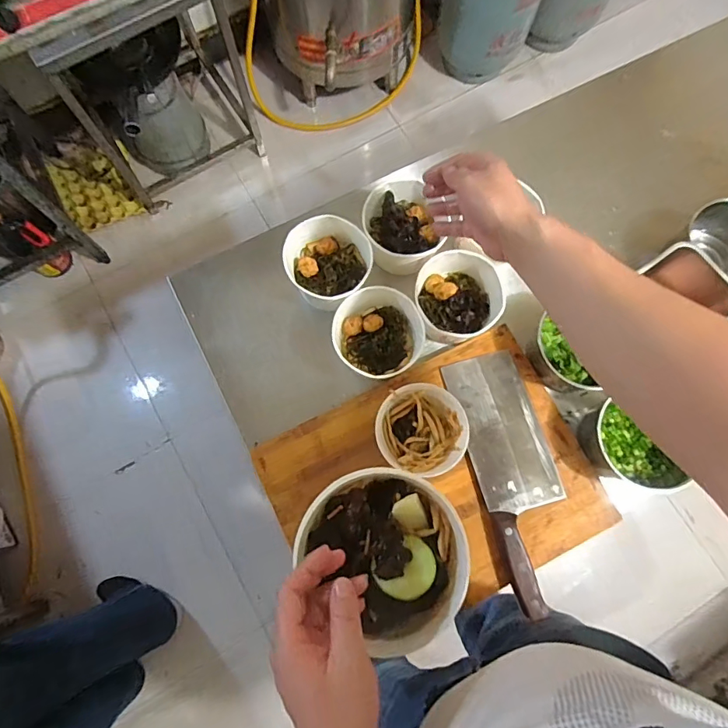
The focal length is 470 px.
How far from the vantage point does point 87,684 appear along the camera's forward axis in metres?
0.970

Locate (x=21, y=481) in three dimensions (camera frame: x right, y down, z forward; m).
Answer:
(-1.020, 0.349, 1.390)

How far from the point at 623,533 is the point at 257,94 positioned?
1956mm

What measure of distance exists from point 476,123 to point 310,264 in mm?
1482

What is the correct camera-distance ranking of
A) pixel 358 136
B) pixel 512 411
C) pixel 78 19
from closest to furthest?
1. pixel 512 411
2. pixel 78 19
3. pixel 358 136

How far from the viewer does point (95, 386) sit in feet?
4.826

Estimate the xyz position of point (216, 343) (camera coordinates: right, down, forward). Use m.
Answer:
(-0.210, -0.029, 0.666)

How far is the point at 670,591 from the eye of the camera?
1.417m

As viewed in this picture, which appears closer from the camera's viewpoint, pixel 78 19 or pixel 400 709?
pixel 400 709

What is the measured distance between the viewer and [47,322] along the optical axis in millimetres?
1484

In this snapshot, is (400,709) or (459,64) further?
(459,64)

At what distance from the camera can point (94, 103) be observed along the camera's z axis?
4.951ft

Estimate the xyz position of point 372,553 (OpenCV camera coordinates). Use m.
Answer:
(0.008, 0.197, 0.484)

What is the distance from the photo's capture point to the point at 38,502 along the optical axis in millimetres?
1381

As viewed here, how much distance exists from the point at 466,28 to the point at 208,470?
5.433 ft

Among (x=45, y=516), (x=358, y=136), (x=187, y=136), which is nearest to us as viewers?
(x=45, y=516)

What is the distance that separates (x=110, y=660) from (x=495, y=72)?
2093 millimetres

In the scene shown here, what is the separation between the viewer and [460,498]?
617 mm

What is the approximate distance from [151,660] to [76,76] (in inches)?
68.61

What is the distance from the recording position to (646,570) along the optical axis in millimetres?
1461

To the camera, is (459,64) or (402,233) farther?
(459,64)

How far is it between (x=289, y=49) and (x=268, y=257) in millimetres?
1269

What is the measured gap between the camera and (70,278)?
1.511 m
